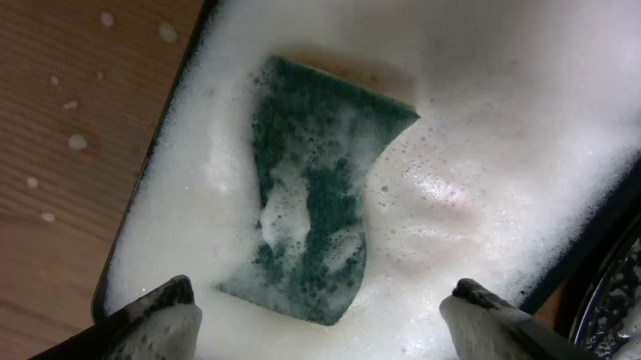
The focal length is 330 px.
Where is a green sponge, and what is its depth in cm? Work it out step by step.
Pixel: (311, 190)
Edge pixels: (264, 306), (343, 81)
Size in the image = √((343 − 264)² + (306 − 81)²) = 238 px
Physical size ≈ 11.6 cm
Depth = focal length × physical size / size in the image = 330 × 11.6 / 238 = 16.1 cm
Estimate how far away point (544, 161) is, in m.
0.14
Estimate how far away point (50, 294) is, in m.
0.20
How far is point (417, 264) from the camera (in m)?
0.16
